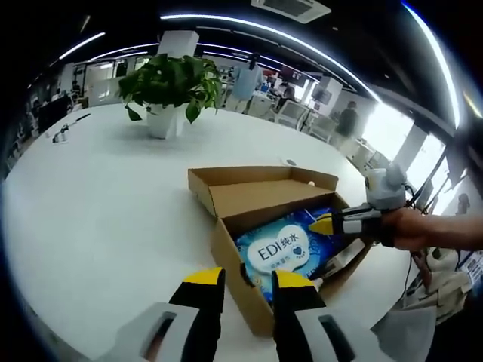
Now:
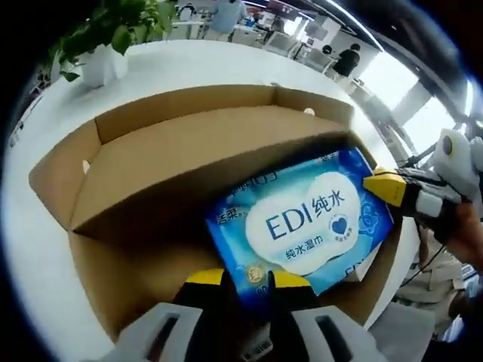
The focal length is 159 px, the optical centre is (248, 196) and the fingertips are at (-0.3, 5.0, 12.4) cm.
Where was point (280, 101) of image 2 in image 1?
[294, 177]
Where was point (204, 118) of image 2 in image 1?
[244, 187]
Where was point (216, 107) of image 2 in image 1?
[256, 180]
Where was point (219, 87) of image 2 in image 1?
[257, 167]
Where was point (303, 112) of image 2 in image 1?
[308, 184]
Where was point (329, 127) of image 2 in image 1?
[322, 192]
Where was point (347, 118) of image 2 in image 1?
[334, 185]
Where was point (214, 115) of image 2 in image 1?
[251, 185]
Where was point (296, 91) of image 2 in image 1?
[304, 170]
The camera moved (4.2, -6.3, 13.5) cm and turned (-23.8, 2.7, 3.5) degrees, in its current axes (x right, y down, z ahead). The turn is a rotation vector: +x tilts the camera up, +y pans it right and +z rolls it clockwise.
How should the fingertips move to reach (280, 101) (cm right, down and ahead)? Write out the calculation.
Same point in image 1: (294, 177)
Lens distortion: too large to triangulate
Depth by eye ≈ 24.6 cm
Right of the camera ≈ 5.7 cm
Down from the camera ≈ -17.2 cm
From the fingertips = (right, down, depth) − fingertips = (5.7, -17.2, 24.6) − (-0.3, 5.0, 12.4) = (6.0, -22.2, 12.2) cm
Between the fingers? no
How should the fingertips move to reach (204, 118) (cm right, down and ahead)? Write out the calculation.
Same point in image 1: (244, 187)
Lens distortion: too large to triangulate
Depth by eye ≈ 16.1 cm
Right of the camera ≈ -5.1 cm
Down from the camera ≈ -9.0 cm
From the fingertips = (right, down, depth) − fingertips = (-5.1, -9.0, 16.1) − (-0.3, 5.0, 12.4) = (-4.8, -14.0, 3.7) cm
Between the fingers? no
